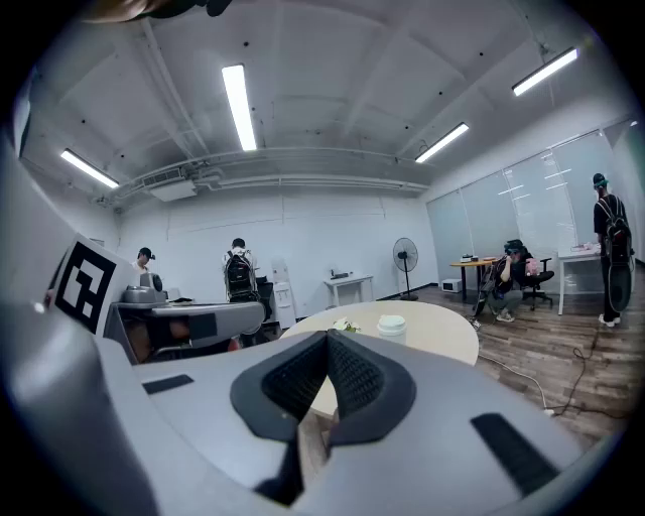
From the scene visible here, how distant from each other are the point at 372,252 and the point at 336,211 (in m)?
1.19

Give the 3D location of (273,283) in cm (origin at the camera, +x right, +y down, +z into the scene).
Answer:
(-91.5, 51.2, 259.1)

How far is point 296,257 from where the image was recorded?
2842 millimetres

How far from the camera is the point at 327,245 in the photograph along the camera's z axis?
9.896 feet

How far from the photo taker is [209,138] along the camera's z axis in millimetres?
1712

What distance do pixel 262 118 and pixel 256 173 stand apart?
100.5 cm

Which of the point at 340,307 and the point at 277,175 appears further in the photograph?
the point at 277,175

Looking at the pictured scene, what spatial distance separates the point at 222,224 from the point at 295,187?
1631 millimetres

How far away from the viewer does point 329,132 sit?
7.712ft

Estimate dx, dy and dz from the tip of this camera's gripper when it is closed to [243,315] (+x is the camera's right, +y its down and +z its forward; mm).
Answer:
(-59, -4, 3)

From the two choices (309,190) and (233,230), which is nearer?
(233,230)

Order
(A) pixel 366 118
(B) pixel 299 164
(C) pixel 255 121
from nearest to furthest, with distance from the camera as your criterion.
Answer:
(C) pixel 255 121 → (A) pixel 366 118 → (B) pixel 299 164

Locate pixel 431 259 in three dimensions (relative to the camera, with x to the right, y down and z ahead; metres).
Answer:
(2.837, 0.128, 3.595)

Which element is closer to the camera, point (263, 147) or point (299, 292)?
point (263, 147)

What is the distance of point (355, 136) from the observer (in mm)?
2539

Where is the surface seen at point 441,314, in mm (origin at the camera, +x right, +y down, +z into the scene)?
(630, 326, 677)

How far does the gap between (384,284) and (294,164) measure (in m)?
3.14

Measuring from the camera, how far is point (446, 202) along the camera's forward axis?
3.01 m

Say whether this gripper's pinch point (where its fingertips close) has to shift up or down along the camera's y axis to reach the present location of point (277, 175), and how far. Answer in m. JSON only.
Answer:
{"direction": "up", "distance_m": 1.418}

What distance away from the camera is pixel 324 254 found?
9.772 feet

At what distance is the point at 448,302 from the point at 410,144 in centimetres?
331.8

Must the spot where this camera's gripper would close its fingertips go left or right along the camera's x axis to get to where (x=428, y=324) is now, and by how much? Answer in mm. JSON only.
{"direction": "right", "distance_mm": 517}

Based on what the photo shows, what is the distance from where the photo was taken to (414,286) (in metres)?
3.39

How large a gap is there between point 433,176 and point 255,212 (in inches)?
172.10

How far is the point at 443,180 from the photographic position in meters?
2.96

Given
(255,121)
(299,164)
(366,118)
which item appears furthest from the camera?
(299,164)

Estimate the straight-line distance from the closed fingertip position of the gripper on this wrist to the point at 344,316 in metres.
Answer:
0.93
